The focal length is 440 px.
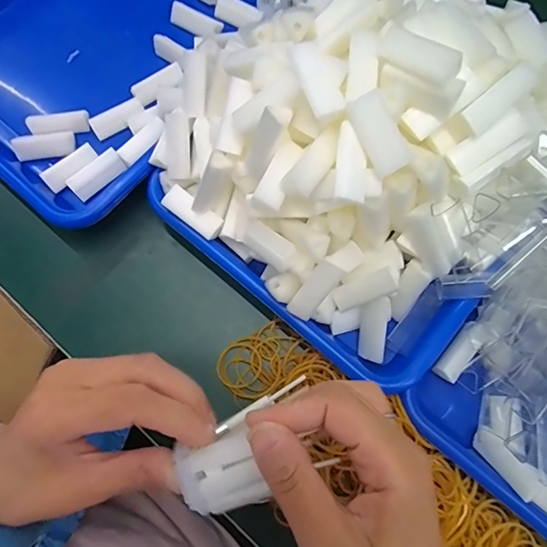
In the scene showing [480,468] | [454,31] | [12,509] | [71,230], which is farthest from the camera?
[71,230]

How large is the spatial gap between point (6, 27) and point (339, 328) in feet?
1.360

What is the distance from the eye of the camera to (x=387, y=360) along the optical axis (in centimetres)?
32.1

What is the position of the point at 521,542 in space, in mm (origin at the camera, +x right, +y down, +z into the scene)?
(159, 173, 281)

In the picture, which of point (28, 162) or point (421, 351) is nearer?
point (421, 351)

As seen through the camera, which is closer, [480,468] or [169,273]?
[480,468]

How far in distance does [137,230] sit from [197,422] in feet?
0.637

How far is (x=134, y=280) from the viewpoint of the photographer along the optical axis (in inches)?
13.69

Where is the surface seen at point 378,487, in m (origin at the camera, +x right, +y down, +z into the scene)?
(0.043, 0.087, 0.178)

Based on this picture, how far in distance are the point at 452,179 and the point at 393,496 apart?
0.196 meters

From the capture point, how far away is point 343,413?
186 mm

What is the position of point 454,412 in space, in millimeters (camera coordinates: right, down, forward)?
(141, 108, 341)

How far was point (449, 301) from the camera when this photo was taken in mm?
313

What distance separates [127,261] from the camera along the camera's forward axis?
1.150ft

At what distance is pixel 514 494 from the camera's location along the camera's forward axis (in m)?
0.279

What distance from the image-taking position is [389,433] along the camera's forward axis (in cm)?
18.1

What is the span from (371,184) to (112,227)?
8.24 inches

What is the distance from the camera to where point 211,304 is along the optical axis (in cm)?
34.3

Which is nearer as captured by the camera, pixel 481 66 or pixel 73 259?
pixel 481 66

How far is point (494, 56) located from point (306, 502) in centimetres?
26.5

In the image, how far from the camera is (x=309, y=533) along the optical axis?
0.174 meters

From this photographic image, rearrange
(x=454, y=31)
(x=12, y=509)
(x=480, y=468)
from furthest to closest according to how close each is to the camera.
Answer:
1. (x=480, y=468)
2. (x=454, y=31)
3. (x=12, y=509)

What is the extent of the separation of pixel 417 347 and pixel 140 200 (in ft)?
0.783
